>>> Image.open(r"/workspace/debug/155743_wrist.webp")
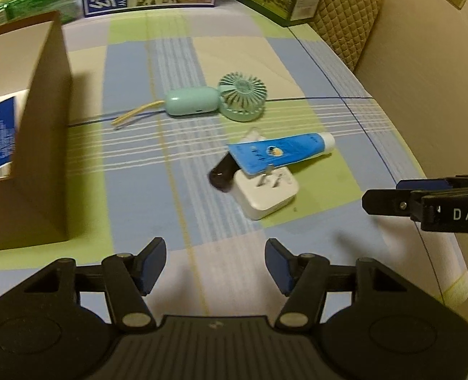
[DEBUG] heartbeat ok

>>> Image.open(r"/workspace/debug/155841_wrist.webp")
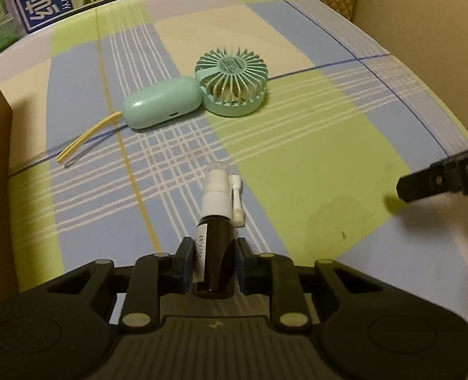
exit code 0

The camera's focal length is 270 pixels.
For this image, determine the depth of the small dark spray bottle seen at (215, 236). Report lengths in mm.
Approximately 152 millimetres
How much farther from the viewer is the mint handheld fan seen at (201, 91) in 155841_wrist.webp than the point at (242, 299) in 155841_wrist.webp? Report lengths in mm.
Approximately 53 millimetres
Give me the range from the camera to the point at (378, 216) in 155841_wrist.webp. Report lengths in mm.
Approximately 193 millimetres
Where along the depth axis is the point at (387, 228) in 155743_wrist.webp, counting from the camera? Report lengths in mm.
Approximately 303 millimetres
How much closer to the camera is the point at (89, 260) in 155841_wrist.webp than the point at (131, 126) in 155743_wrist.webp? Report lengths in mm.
139 millimetres
